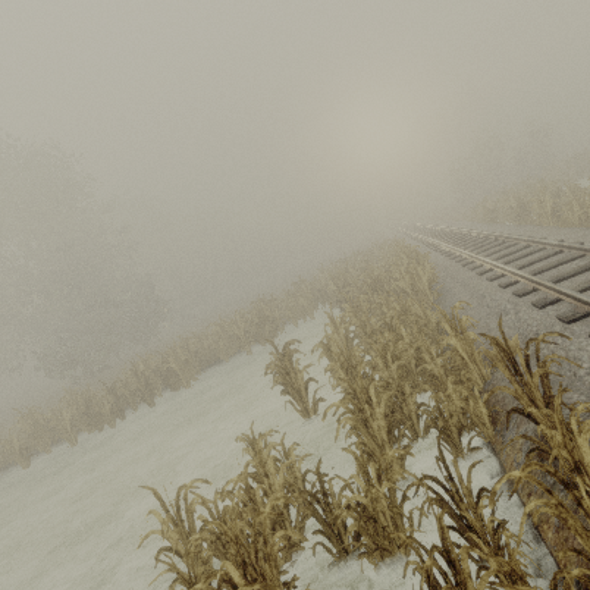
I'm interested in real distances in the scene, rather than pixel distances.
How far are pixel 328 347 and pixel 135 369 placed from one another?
11.0 meters

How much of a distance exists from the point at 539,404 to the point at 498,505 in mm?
1657

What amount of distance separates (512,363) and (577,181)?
32214 millimetres

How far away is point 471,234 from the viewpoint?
22.0 m

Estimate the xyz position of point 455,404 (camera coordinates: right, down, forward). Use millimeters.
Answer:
(2406, 1603, 6914)

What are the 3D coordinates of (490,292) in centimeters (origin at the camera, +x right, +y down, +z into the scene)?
(473, -7, 1092)

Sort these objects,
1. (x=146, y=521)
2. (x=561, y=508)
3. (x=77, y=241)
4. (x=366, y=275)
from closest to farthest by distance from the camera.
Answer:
(x=561, y=508) → (x=146, y=521) → (x=366, y=275) → (x=77, y=241)

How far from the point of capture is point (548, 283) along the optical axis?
8.66 meters

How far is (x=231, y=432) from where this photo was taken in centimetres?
1284

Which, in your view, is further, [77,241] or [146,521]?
[77,241]

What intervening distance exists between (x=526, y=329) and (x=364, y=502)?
4.56m

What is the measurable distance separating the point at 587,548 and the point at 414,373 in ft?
19.4

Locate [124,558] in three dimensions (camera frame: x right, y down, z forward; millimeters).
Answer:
(-2912, 4531, 8827)

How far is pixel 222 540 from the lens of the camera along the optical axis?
5.73 m

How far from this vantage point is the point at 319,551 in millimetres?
6510

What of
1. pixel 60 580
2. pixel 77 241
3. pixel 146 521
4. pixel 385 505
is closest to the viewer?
pixel 385 505

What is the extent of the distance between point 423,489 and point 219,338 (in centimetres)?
1779

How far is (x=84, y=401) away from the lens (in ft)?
63.9

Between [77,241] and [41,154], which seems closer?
[41,154]

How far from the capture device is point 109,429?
1961cm

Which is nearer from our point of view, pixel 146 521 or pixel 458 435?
pixel 458 435
